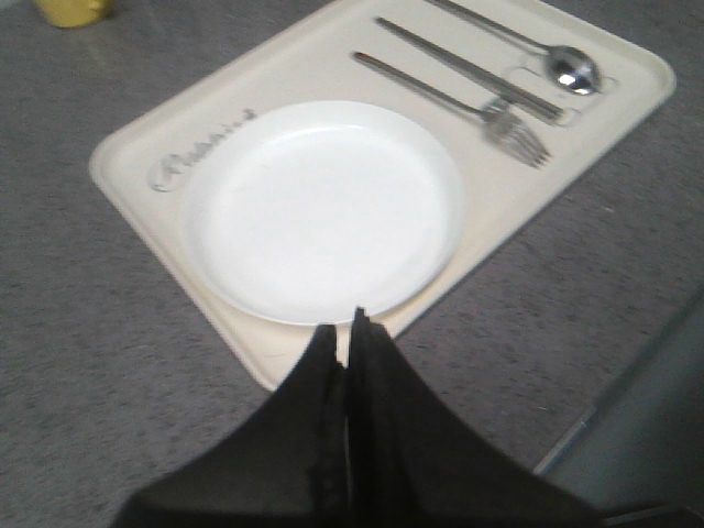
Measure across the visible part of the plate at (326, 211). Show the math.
Actual size ≈ 18.6 cm
Opposite edges: (180, 212), (465, 212)
Size in the image = 465 - 180 = 285 px
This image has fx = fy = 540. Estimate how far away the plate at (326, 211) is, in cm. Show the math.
Distance from the camera = focal length * actual size / size in the image = 540 * 18.6 / 285 = 35.2 cm
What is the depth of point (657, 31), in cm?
44.3
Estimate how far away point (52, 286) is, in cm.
35.8
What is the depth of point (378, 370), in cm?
9.4
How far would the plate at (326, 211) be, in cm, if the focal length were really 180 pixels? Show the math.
Distance from the camera = focal length * actual size / size in the image = 180 * 18.6 / 285 = 11.7 cm
